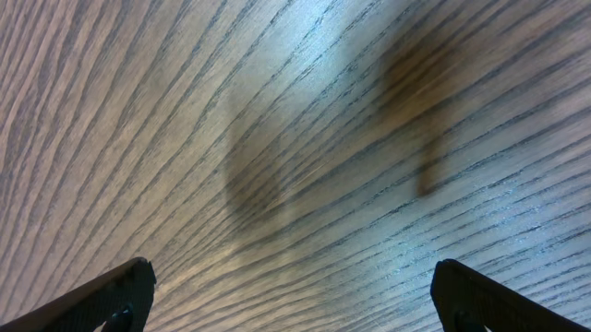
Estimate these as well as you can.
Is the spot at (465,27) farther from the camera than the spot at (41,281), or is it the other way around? The spot at (41,281)
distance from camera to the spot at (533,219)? 0.108 m
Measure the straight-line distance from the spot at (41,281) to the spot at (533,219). 0.294 m
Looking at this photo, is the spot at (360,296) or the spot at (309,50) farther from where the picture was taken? The spot at (360,296)
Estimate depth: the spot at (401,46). 0.099 m
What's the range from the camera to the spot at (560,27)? 0.087 m
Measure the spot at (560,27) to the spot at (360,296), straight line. 0.125 m
